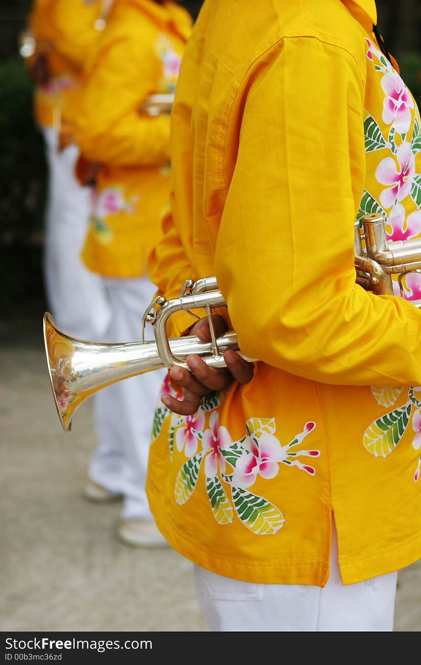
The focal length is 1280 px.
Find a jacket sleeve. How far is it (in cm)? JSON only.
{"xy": [122, 104], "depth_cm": 364.0}
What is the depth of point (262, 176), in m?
2.041
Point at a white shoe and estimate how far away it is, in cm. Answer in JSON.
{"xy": [140, 533], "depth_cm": 379.9}
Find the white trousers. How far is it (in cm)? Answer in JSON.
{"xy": [126, 405], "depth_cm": 386.9}
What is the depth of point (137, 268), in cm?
377.6
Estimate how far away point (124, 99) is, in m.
3.640
